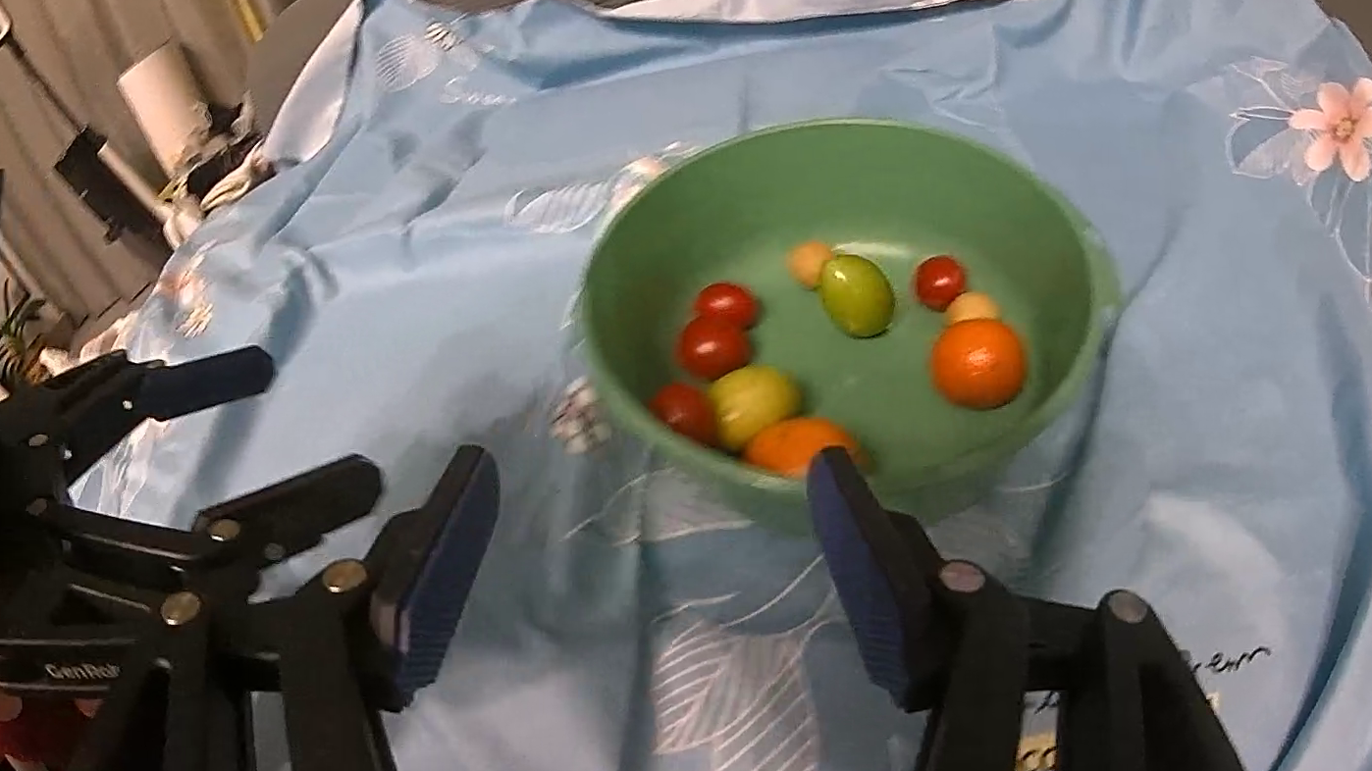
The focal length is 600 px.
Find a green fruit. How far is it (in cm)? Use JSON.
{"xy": [855, 289], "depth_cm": 26.5}
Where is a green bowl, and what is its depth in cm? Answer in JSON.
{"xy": [888, 192], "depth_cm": 28.8}
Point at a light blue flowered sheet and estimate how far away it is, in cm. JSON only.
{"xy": [654, 737], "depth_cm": 16.8}
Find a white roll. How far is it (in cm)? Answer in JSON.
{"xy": [163, 95], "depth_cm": 91.1}
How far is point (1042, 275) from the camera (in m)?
0.223
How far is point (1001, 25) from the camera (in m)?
0.406
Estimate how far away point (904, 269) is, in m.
0.294
